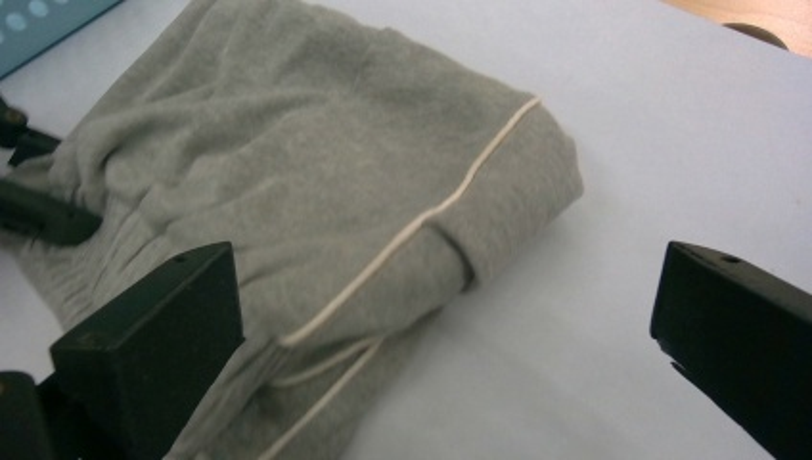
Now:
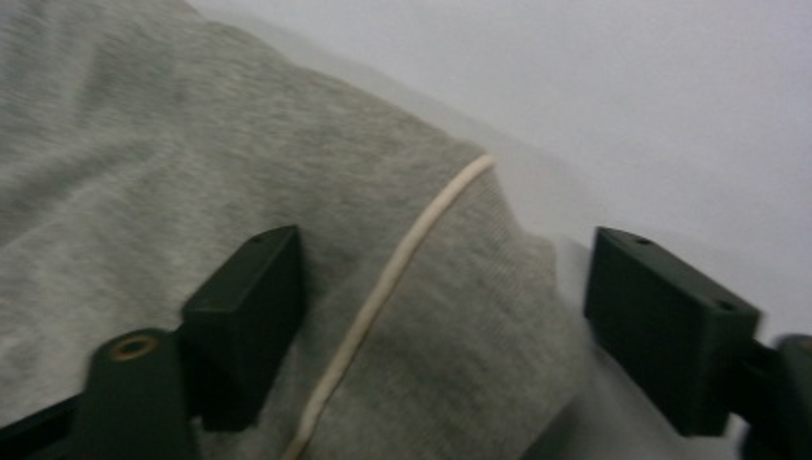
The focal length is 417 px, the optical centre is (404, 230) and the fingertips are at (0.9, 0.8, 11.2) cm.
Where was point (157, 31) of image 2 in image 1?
[354, 30]
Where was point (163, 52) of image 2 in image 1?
[357, 41]
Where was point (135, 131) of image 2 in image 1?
[312, 87]
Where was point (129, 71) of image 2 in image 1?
[323, 52]
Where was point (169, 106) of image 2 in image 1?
[341, 74]
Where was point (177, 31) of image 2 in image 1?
[367, 31]
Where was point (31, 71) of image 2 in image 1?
[251, 49]
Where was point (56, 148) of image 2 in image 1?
[257, 95]
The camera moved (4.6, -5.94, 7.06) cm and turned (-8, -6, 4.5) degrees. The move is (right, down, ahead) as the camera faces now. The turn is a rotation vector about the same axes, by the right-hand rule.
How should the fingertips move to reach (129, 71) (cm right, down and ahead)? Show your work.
Match in image 1: (323, 52)
Lens distortion: small
Without the rotation = (323, 52) rotated by (8, 6, -4.5) degrees = (347, -12)
Shift in x = 347 − 129 = 218 px
Pixels from centre = 347 − 404 = -57 px
Depth = (focal length × move right − pixels from centre × move ahead) ÷ shift = (417 × 4.6 − (-57) × 7.06) ÷ 218 = (1918.2 − (-402.42)) ÷ 218 = 2320.62 ÷ 218 = 10.6 cm
Right of the camera = (x − centre x) × depth ÷ focal length = (129 − 404) × 10.6 ÷ 417 = -7.0 cm
Down from the camera = (y − centre y) × depth ÷ focal length = (71 − 230) × 10.6 ÷ 417 = -4.0 cm
Offset = (right, down, depth) − fingertips = (-7.0, -4.0, 10.6) − (0.9, 0.8, 11.2) = (-7.9, -4.8, -0.6) cm
If I closed now, would that point be between the fingertips? no
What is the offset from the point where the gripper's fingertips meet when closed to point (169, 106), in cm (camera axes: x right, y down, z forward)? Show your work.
Match in image 1: (341, 74)
Lens distortion: small
Without the rotation = (341, 74) rotated by (8, 6, -4.5) degrees = (368, 10)
Shift in x = 368 − 169 = 199 px
Pixels from centre = 368 − 404 = -36 px
Depth = (focal length × move right − pixels from centre × move ahead) ÷ shift = (417 × 4.6 − (-36) × 7.06) ÷ 199 = (1918.2 − (-254.16)) ÷ 199 = 2172.36 ÷ 199 = 10.9 cm
Right of the camera = (x − centre x) × depth ÷ focal length = (169 − 404) × 10.9 ÷ 417 = -6.1 cm
Down from the camera = (y − centre y) × depth ÷ focal length = (106 − 230) × 10.9 ÷ 417 = -3.2 cm
Offset = (right, down, depth) − fingertips = (-6.1, -3.2, 10.9) − (0.9, 0.8, 11.2) = (-7.0, -4.0, -0.3) cm
If I closed now, would that point be between the fingertips? no
